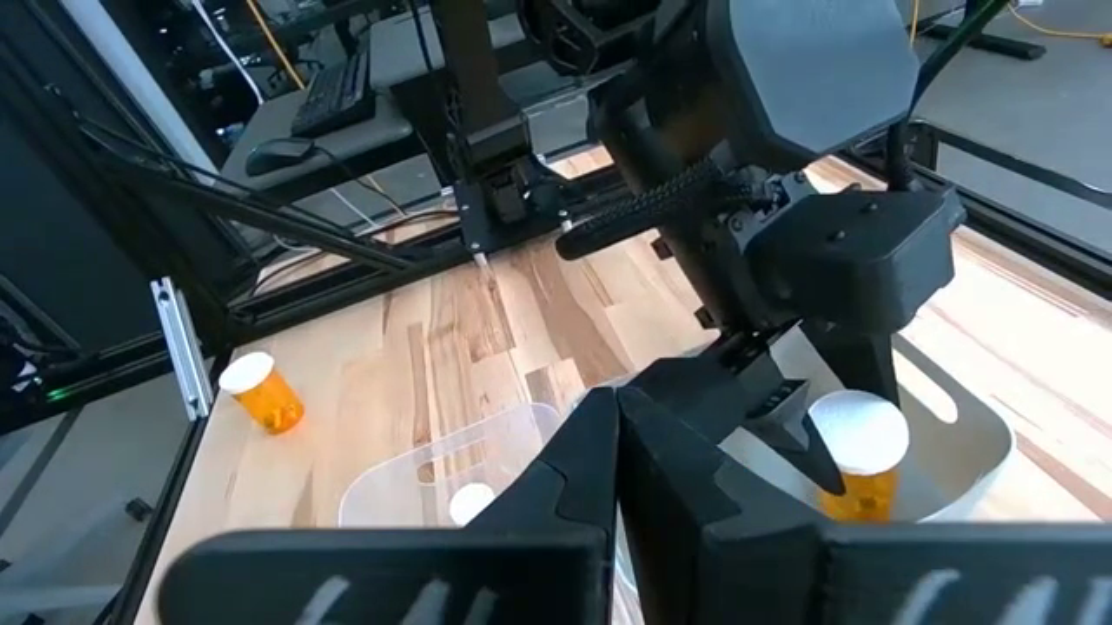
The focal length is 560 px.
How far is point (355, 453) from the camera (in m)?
0.466
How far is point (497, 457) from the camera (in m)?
0.372
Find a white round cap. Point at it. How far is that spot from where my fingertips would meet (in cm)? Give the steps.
Where the fingertips would meet: at (623, 410), depth ≈ 10.9 cm
White round cap: at (859, 419), depth ≈ 26.3 cm
Ahead = object depth − fingertip depth = 26.3 − 10.9 = 15.4 cm
Right of the fingertips ≈ 12.6 cm
Down from the fingertips ≈ 3.1 cm
Distance = √(ahead² + right² + down²) = √(15.4² + 12.6² + 3.1²) = 20.1 cm
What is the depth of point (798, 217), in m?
0.228
